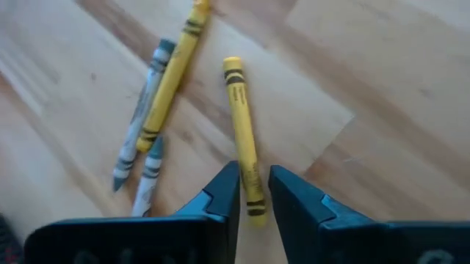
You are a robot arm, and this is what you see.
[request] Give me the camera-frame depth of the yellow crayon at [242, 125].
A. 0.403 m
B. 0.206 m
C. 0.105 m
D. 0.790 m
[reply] C.
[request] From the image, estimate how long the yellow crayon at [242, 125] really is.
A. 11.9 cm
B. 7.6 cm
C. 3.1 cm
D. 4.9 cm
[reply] B.
